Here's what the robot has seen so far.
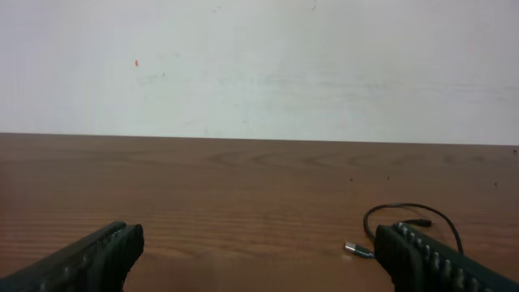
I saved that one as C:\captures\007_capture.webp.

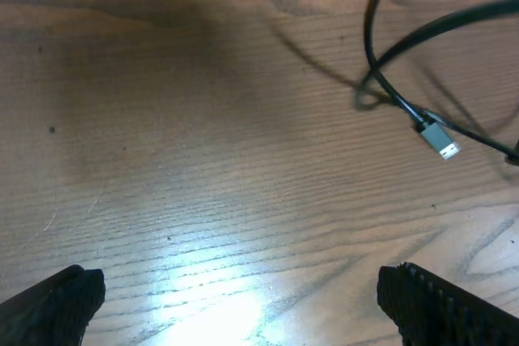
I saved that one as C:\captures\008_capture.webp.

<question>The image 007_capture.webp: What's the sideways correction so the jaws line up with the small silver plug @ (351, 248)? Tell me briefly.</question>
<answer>That's 0.116 m right.</answer>
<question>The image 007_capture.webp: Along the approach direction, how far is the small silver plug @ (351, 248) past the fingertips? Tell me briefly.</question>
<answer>0.176 m or so.</answer>
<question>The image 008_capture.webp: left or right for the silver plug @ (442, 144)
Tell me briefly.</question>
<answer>For the silver plug @ (442, 144), it's right.</answer>
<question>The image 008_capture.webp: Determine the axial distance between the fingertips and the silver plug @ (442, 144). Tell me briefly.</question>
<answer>Looks like 0.166 m.</answer>
